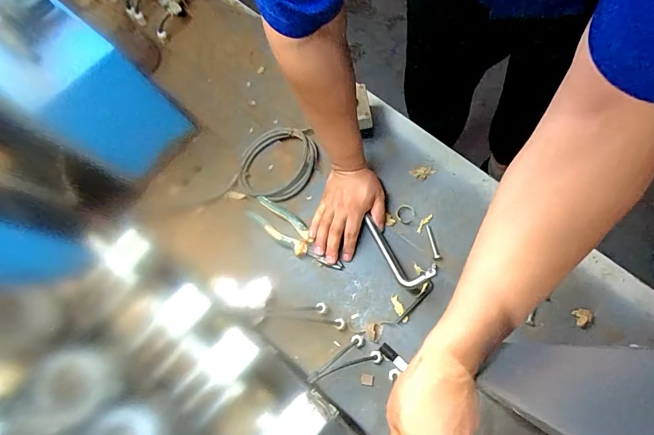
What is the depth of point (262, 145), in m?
0.689
